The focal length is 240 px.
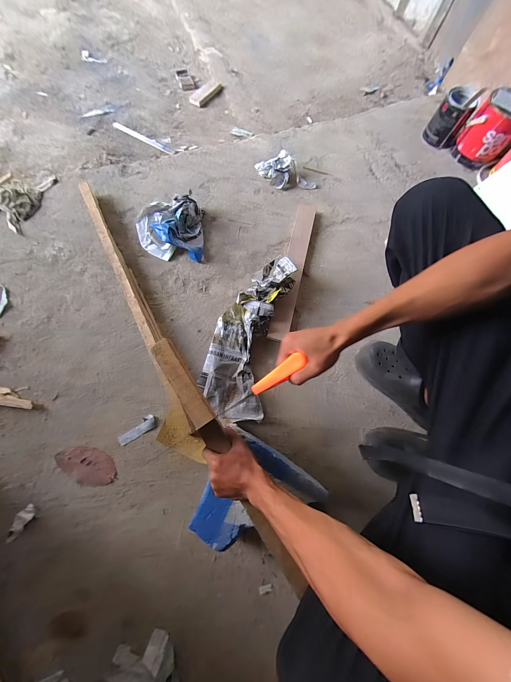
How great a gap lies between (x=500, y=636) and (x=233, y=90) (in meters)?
1.495

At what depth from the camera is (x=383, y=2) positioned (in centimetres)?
139.3

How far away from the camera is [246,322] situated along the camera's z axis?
0.624m

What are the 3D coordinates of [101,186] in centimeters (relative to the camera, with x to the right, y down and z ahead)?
(-49.3, -49.5, 76.8)

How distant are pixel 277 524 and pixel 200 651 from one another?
15.51 inches

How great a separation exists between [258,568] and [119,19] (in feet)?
6.658

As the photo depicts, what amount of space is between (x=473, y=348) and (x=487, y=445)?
0.452ft

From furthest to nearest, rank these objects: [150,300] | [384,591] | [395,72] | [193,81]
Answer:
[395,72], [193,81], [150,300], [384,591]

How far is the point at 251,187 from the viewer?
0.811 meters

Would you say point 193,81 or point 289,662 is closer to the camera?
point 289,662

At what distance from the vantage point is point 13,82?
916mm

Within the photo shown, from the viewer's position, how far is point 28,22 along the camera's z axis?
1012mm

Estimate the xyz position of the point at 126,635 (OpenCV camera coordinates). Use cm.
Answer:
(-25.1, 57.0, 46.4)

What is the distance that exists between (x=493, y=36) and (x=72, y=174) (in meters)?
1.578

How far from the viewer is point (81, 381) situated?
0.601 metres

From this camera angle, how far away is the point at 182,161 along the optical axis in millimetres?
823

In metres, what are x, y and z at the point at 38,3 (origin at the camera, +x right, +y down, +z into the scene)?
(-0.943, -1.469, 1.043)

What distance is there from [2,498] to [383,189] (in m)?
1.387

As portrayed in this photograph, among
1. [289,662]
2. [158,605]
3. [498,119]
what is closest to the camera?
[289,662]

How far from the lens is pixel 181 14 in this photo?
1.097m

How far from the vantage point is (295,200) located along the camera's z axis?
2.680 feet

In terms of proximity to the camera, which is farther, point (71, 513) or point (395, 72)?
point (395, 72)

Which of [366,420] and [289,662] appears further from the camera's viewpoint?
[366,420]
